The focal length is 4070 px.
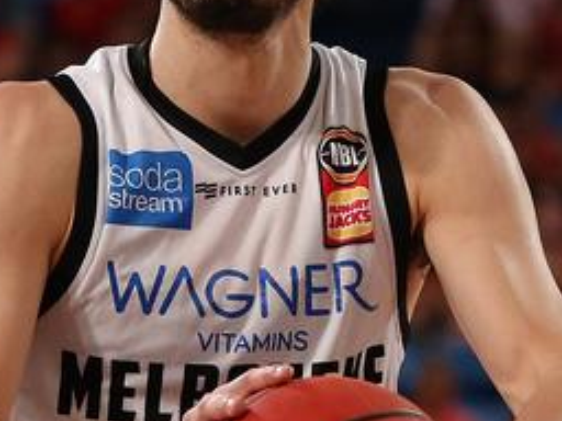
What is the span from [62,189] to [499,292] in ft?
2.45

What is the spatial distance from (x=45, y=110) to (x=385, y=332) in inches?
28.1

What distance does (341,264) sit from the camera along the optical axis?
22.7 ft

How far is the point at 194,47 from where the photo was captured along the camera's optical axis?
710 centimetres

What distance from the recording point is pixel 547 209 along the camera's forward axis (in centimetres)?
1895

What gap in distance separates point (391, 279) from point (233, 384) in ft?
4.64

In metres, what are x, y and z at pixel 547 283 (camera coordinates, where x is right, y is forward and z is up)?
(0.44, 6.81, -0.12)

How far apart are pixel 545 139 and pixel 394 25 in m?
5.09

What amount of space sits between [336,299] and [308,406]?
1309 millimetres

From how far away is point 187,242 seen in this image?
6862 millimetres

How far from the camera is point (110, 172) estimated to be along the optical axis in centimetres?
688

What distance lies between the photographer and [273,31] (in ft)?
23.0

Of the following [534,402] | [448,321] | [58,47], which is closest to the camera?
[534,402]

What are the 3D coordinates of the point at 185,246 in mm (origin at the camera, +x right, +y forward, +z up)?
(-161, 6858, -61)

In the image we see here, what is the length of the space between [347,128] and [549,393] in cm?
87

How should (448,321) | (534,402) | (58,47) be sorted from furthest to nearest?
(58,47) > (448,321) > (534,402)

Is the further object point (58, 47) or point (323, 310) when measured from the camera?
point (58, 47)

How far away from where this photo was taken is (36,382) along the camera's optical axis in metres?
7.03

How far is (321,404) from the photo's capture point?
5.63 m

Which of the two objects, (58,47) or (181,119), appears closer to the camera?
(181,119)

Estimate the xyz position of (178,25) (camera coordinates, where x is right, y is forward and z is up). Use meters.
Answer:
(-0.18, 7.09, 0.32)

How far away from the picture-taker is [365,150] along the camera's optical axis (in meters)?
7.11
